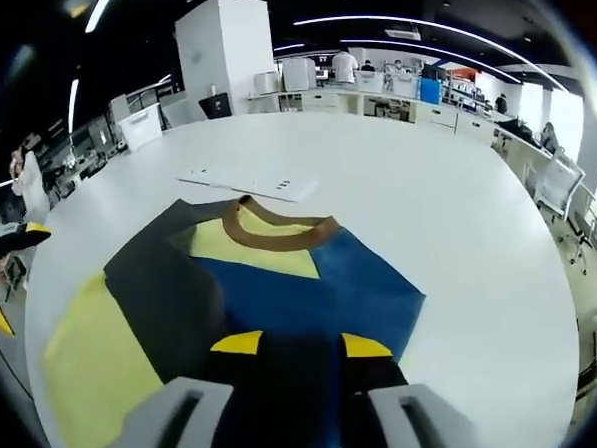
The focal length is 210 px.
How far is pixel x=403, y=202 from where the picture was taken? Give it in inches. No need to be exact.
10
How far is pixel x=269, y=175 from where the picture was taken? Give it in inches. No need to be exact.
13
How far is pixel x=235, y=353 from where the picture was taken? Give it in inches. No need to be exact.
3
